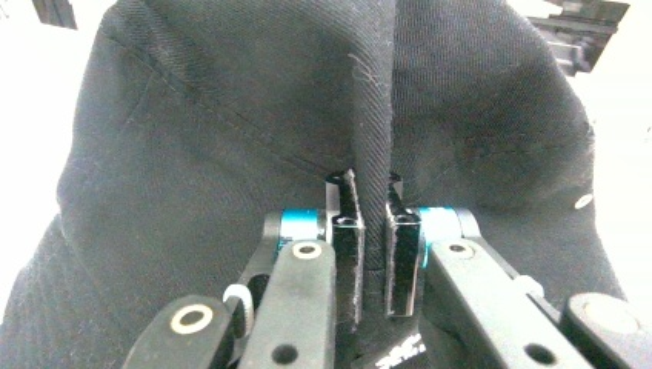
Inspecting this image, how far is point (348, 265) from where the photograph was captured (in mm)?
84

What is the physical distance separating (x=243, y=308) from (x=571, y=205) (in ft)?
0.481

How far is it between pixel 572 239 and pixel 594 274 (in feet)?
0.061

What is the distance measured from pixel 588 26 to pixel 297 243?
112.84 inches

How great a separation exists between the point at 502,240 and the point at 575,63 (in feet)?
9.329

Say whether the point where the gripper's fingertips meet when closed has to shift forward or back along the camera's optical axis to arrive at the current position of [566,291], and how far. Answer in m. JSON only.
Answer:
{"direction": "forward", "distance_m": 0.027}

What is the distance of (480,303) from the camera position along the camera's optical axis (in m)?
0.057

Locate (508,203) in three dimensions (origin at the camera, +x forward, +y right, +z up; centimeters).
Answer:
(13.6, 7.5, -0.8)

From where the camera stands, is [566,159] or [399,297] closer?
[399,297]

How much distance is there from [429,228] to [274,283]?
42 mm

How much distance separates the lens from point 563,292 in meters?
0.139

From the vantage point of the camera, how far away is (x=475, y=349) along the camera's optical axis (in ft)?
0.175

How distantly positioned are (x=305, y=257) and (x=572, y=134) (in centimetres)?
11.4

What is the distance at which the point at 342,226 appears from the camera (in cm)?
8.2

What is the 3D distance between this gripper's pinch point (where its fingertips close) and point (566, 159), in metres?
0.086

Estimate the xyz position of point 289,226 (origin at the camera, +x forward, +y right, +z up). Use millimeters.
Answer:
(84, -9, -11)

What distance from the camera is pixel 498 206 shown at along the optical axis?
13.7 centimetres

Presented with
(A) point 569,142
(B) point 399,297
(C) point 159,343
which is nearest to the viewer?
(C) point 159,343

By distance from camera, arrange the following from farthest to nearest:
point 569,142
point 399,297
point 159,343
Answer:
point 569,142 → point 399,297 → point 159,343

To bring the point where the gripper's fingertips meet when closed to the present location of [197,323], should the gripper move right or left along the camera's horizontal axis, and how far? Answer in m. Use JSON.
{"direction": "left", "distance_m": 0.030}

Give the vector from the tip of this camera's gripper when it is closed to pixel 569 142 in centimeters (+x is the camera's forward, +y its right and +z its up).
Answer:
(1.1, 8.2, 2.2)

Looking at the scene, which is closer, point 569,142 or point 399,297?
point 399,297

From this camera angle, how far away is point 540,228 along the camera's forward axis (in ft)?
0.470

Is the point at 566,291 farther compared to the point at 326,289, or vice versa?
the point at 566,291

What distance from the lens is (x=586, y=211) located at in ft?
0.483

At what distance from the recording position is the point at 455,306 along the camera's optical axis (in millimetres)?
60

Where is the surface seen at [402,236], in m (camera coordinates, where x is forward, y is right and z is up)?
(0.083, 0.019, -0.013)
